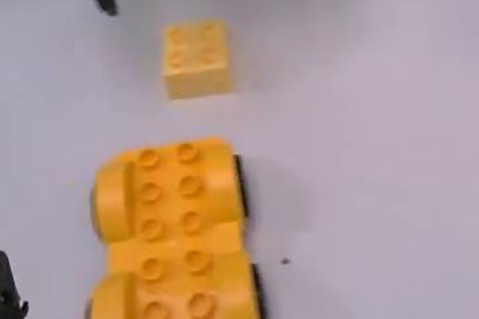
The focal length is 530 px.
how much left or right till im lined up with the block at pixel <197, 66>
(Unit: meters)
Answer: Centering the tool tip on the block at pixel <197, 66> calls for a sideways translation of 0.037 meters to the left.
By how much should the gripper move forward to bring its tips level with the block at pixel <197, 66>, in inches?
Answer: The forward offset of the block at pixel <197, 66> from the gripper's fingertips along the tool axis is 6.5 inches.
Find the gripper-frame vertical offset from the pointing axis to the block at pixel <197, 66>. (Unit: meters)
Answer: The gripper's vertical error to the block at pixel <197, 66>, expressed in its own frame, is 0.031 meters down.
